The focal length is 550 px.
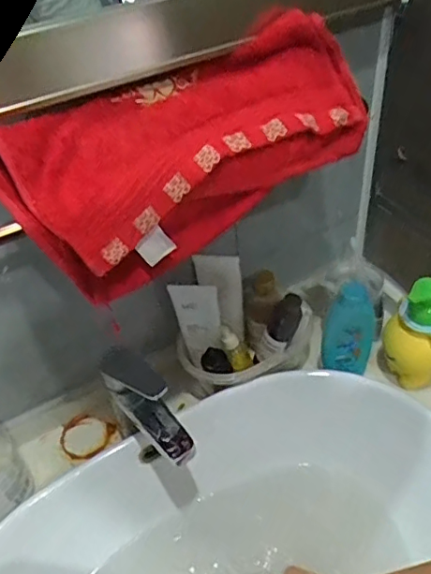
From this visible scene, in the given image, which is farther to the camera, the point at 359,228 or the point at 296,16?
the point at 359,228

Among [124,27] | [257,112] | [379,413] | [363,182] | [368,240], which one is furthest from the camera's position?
[368,240]

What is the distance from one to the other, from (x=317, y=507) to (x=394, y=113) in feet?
1.622

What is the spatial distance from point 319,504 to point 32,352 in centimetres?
38.9

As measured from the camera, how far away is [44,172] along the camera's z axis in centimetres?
42.9

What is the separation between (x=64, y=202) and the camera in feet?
1.370

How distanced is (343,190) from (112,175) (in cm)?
41.1

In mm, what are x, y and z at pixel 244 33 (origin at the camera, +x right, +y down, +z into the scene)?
(28, -247, 526)

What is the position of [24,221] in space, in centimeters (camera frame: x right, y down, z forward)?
(-14.6, -5.1, 42.2)

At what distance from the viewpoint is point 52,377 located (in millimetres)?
704

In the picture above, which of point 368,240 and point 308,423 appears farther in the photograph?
point 368,240

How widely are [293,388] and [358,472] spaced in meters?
0.125

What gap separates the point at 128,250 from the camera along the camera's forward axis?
17.71 inches

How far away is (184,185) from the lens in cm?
45.4

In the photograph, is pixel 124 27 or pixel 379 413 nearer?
pixel 124 27

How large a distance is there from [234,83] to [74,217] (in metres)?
0.201

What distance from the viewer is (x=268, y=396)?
682mm

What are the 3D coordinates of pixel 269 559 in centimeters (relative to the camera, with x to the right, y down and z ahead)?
(6.3, 31.6, 64.4)

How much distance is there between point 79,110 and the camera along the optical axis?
1.548 feet

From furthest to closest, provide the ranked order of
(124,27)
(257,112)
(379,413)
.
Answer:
(379,413), (124,27), (257,112)

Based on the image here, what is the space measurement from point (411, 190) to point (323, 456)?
0.352m

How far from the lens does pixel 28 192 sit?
42.0cm

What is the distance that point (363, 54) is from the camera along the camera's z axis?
24.90 inches
